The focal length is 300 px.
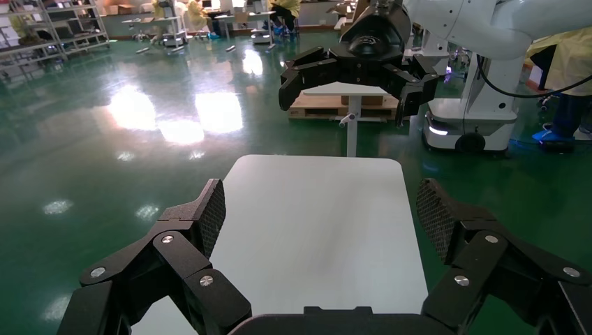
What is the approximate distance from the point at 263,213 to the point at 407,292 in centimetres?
38.9

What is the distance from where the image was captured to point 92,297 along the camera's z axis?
0.083 m

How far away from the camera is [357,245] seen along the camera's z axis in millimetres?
719

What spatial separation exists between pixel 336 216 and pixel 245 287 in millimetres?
302

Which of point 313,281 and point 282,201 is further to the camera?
point 282,201

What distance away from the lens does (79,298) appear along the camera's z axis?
0.082m

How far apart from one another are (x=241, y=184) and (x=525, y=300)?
83.6 centimetres

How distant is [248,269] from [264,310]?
0.101 metres

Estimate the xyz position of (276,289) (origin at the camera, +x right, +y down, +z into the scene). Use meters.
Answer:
(-0.042, 0.242, 0.616)

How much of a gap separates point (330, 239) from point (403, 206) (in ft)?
0.810

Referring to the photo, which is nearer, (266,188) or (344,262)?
(344,262)

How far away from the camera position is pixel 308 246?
71.3 centimetres

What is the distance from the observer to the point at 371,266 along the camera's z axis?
670 millimetres

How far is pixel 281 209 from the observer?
2.684 ft

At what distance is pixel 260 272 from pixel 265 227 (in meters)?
0.133

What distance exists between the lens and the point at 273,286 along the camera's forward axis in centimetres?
62.2

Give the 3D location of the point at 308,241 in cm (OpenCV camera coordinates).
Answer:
(2.7, 16.7, 72.6)

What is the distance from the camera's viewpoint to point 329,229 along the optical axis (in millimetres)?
760

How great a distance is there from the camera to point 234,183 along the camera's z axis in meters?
0.904

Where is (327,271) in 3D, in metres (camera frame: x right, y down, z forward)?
(0.067, 0.217, 0.657)
